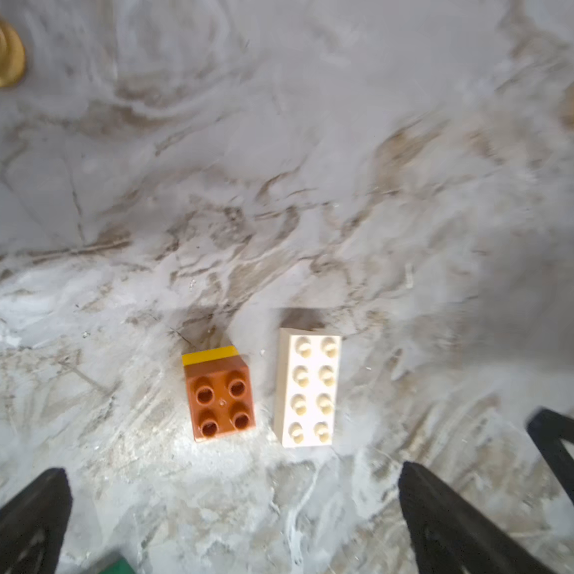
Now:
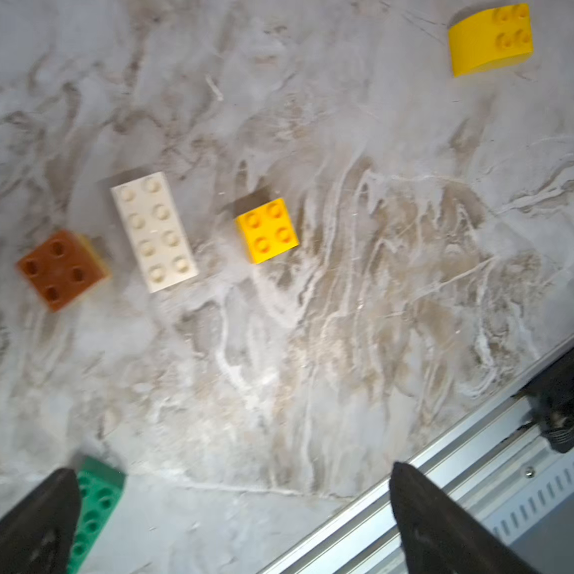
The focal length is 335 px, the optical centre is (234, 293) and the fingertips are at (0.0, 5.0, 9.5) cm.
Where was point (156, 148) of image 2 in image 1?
[336, 301]
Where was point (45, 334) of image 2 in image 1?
[150, 424]
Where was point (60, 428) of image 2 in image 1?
[112, 520]
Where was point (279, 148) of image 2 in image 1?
[434, 353]
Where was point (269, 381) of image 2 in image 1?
[321, 558]
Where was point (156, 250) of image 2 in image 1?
[306, 409]
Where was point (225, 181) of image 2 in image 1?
[376, 360]
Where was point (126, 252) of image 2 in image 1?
[264, 382]
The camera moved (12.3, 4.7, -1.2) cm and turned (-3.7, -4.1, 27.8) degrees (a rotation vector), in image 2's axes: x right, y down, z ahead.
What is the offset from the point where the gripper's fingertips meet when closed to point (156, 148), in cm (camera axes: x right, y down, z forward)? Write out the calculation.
Match in image 1: (336, 301)
Lens distortion: small
With the camera's turn undone = (336, 301) rotated by (3.7, 4.1, -27.8) degrees = (349, 224)
Disparity in x = 349 - 156 = 193 px
Pixels from centre = 349 - 234 = 115 px
Depth = (focal length × move right - pixels from centre × move ahead) / disparity = (335 × 12.3 - 115 × (-1.2)) / 193 = (4120.5 - (-138)) / 193 = 4258.5 / 193 = 22.1 cm
Right of the camera ≈ -5.1 cm
Down from the camera ≈ -9.0 cm
From the fingertips = (right, down, depth) - fingertips = (-5.1, -9.0, 22.1) - (0.0, 5.0, 9.5) = (-5.1, -14.0, 12.6) cm
Would closing now pinch that exact spot? no
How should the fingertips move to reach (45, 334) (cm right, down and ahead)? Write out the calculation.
Match in image 1: (150, 424)
Lens distortion: small
With the camera's turn undone = (150, 424) rotated by (3.7, 4.1, -27.8) degrees = (239, 417)
Disparity in x = 239 - 45 = 194 px
Pixels from centre = 239 - 234 = 5 px
Depth = (focal length × move right - pixels from centre × move ahead) / disparity = (335 × 12.3 - 5 × (-1.2)) / 194 = (4120.5 - (-6)) / 194 = 4126.5 / 194 = 21.3 cm
Right of the camera ≈ -12.0 cm
Down from the camera ≈ 2.4 cm
From the fingertips = (right, down, depth) - fingertips = (-12.0, 2.4, 21.3) - (0.0, 5.0, 9.5) = (-12.0, -2.6, 11.8) cm
Would closing now pinch that exact spot? no
